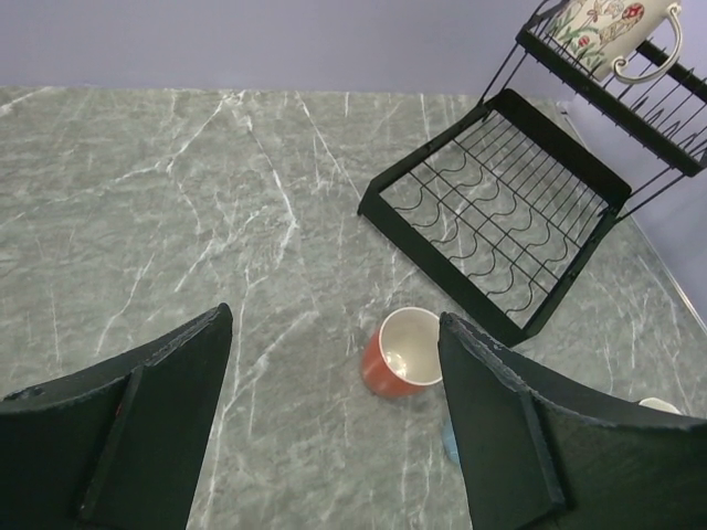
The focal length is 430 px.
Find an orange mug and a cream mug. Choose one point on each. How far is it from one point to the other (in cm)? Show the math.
Orange mug: at (401, 356), depth ≈ 52.3 cm
Cream mug: at (600, 32), depth ≈ 50.8 cm
Difference across the image ≈ 45.2 cm
Depth difference = 52.3 − 50.8 = 1.5 cm
Distance = √(difference across the image² + depth difference²) = √(45.2² + 1.5²) = 45.2 cm
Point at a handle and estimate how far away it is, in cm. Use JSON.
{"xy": [620, 63], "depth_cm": 52.6}
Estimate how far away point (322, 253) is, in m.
0.578
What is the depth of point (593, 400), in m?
0.076
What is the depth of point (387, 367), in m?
0.420
